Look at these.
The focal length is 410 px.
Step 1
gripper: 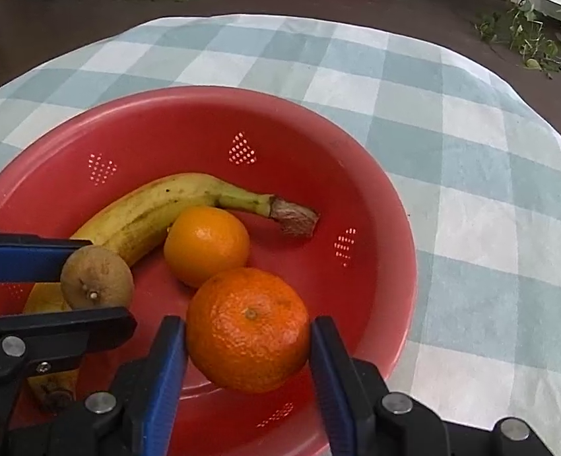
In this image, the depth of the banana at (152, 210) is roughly 19 cm.
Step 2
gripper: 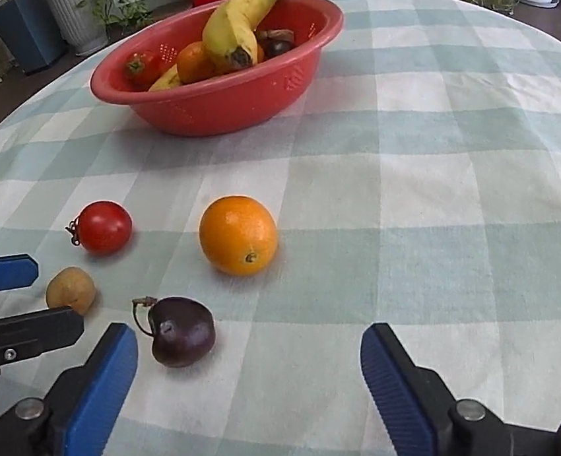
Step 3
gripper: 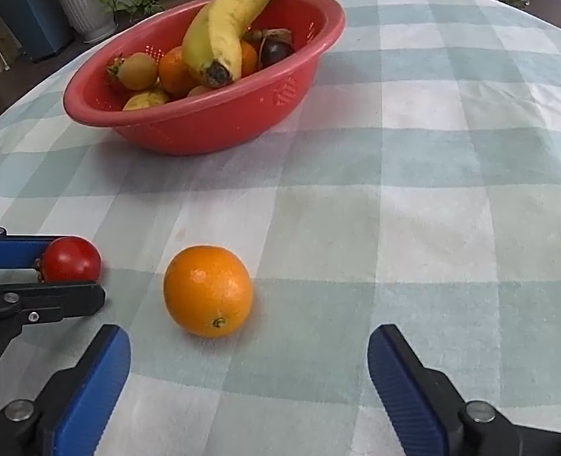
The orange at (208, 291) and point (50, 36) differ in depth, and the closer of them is the orange at (208, 291).
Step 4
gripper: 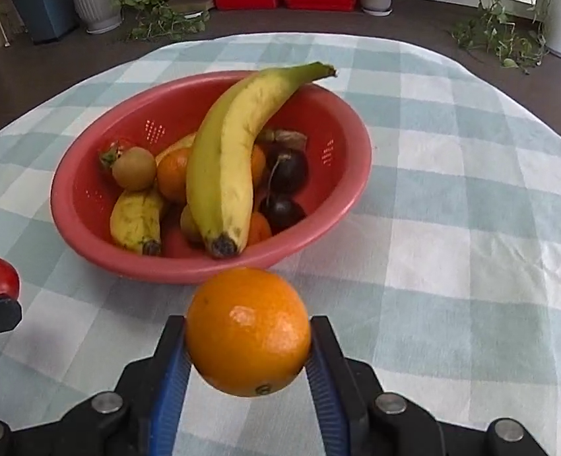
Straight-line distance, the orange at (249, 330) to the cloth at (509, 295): 19 cm.
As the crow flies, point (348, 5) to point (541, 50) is 96 cm.
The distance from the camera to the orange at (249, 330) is 10 cm.
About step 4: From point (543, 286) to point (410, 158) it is 14 cm.
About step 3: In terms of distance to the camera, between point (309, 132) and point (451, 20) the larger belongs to point (451, 20).
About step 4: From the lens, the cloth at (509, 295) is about 21 cm away.
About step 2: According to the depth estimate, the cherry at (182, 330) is 15 cm from the camera.
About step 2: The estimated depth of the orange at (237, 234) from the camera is 17 cm.
